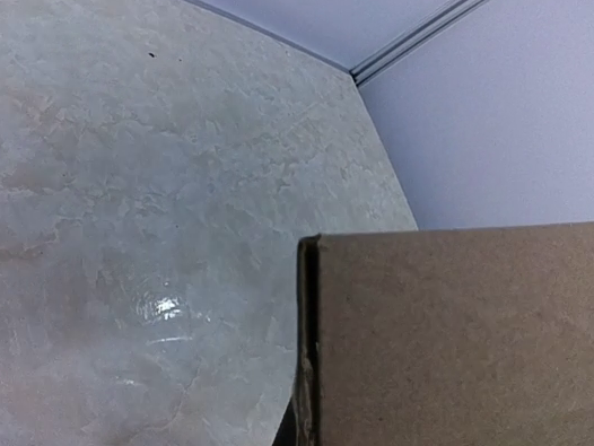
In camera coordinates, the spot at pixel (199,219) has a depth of 33 centimetres.
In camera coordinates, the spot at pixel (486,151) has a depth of 65 centimetres.
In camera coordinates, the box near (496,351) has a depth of 5 centimetres.
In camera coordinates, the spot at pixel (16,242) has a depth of 21 centimetres.
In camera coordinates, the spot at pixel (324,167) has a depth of 51 centimetres.
